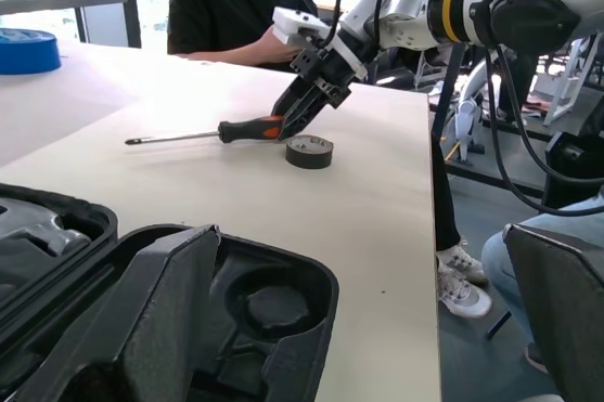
would the small dark tape roll at pixel (308, 152) be more than 1 in across
Return a boolean.
true

Estimate depth: the screwdriver handle at pixel (265, 129). Give it in inches. No need to be exact.
19 in

